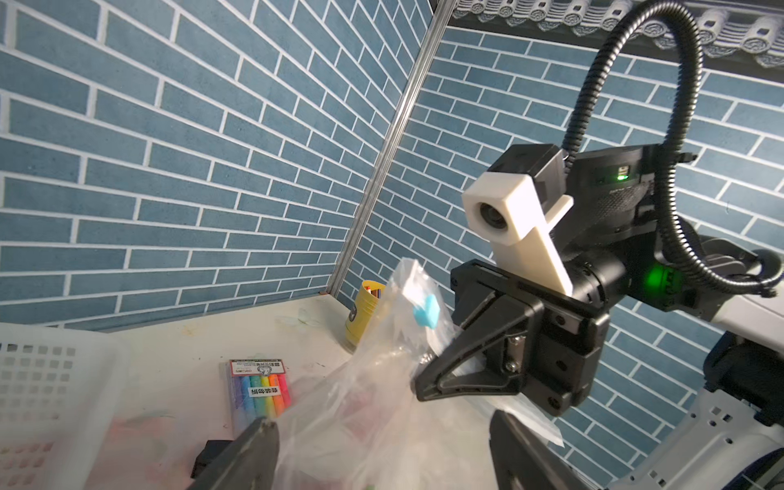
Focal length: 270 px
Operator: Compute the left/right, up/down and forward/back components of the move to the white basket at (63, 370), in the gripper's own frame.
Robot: 34.5 cm to the left, 14.1 cm down and 15.2 cm forward
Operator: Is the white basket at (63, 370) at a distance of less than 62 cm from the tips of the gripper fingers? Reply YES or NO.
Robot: YES
